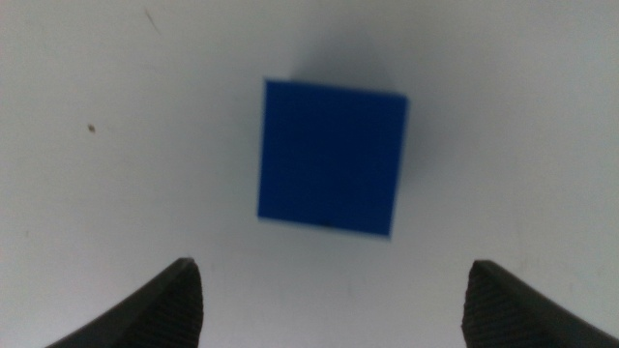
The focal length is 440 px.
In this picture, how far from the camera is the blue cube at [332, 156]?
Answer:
0.155 meters
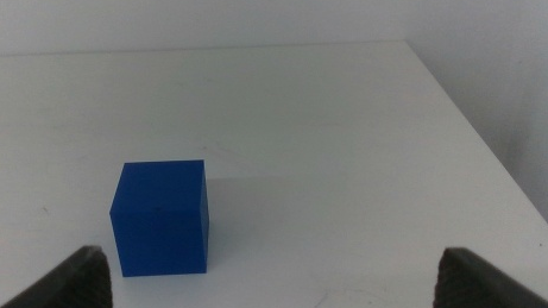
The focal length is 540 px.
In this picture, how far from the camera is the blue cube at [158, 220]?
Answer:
0.296 meters
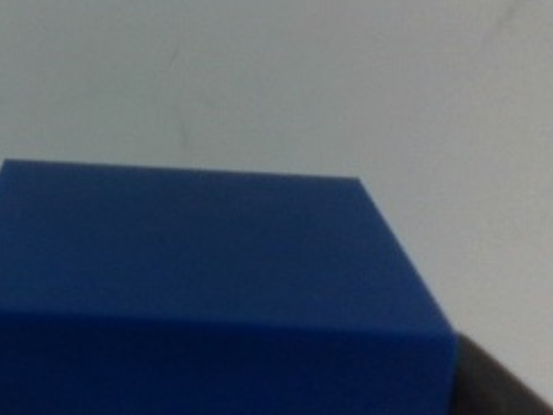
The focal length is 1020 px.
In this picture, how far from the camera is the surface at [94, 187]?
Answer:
0.141 meters
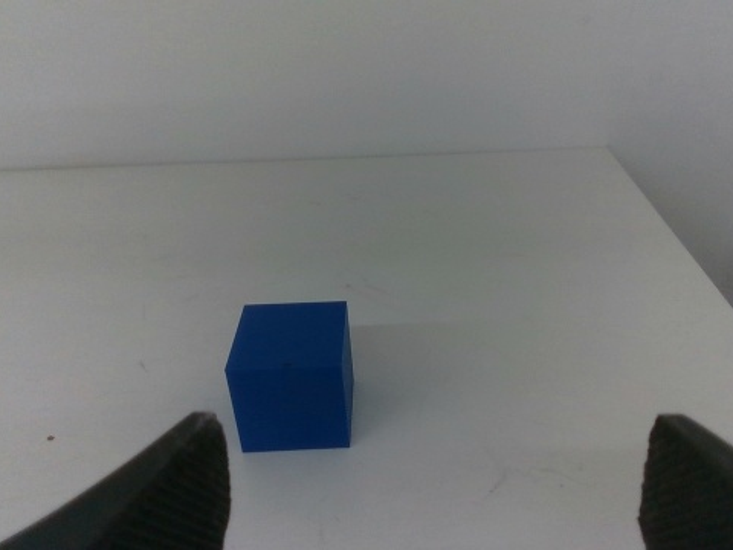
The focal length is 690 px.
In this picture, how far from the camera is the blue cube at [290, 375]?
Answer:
0.298 meters
